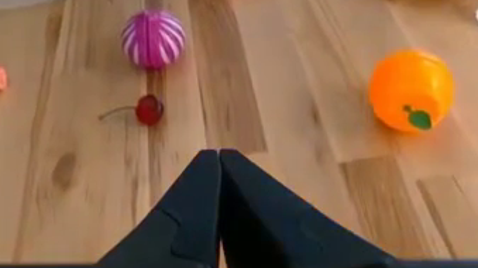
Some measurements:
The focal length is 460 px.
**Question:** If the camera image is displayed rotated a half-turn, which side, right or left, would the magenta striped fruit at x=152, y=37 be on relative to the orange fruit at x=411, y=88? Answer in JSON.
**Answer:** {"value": "right"}

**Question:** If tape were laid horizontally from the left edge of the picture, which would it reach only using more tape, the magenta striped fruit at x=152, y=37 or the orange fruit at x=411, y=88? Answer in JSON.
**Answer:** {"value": "the orange fruit"}

